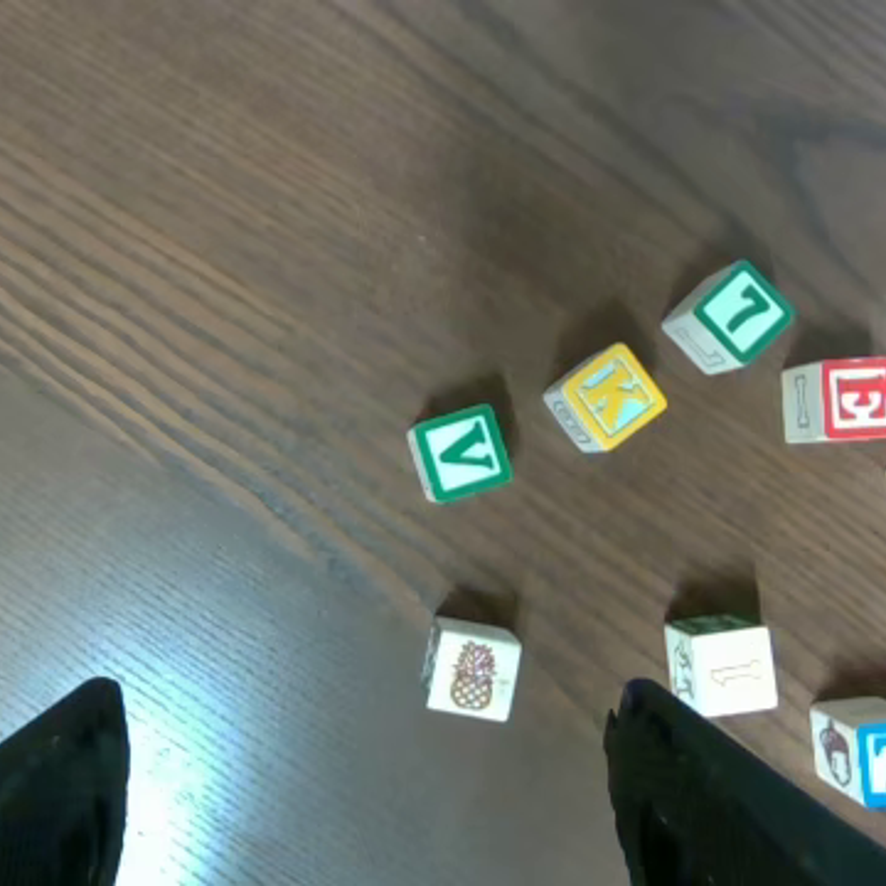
- When handing tools across in bottom-to-top image order, which of the fish-picture cube @ [606, 402] or the pineapple-picture cube @ [473, 650] passes over first? Return JSON.
- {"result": "the pineapple-picture cube"}
- Does a band rising from the image's bottom edge touch the pineapple-picture cube @ [473, 650] before it touches the fish-picture cube @ [606, 402]? Return JSON.
- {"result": "yes"}
- If the picture were reflected across its vertical centre line, is the pineapple-picture cube @ [473, 650] then to the right or left of the fish-picture cube @ [606, 402]? Return JSON.
- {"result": "right"}
- Would a hand coming straight in from the left edge of the frame pass the fish-picture cube @ [606, 402]'s horizontal position before reaching the pineapple-picture cube @ [473, 650]'s? Return JSON.
- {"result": "no"}
